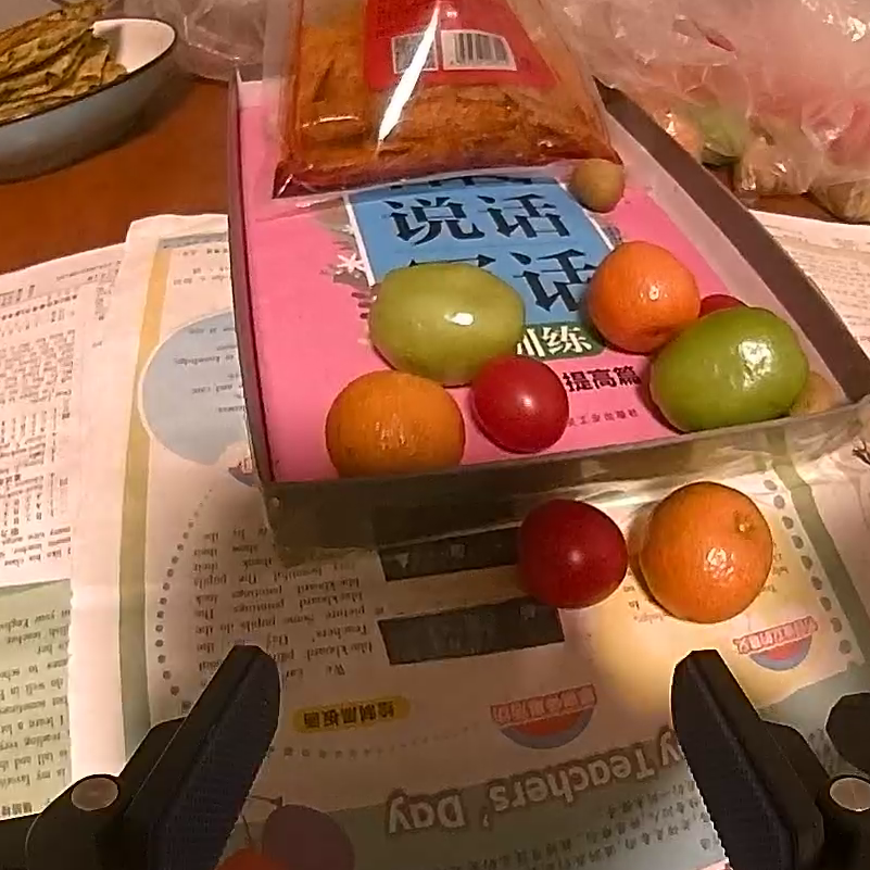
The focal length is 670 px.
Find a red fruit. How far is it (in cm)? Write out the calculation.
Pixel: (570, 544)
Opposite edges: (518, 553), (627, 553)
Span in pixels = 627 - 518 = 109 px
Actual span: about 3.0 cm
Depth = focal length * actual span / span in pixels = 670 * 3.0 / 109 = 18.4 cm
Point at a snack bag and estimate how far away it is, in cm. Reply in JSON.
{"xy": [419, 59], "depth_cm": 26.3}
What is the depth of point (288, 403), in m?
0.21
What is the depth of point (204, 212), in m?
0.28
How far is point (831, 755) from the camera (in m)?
0.18
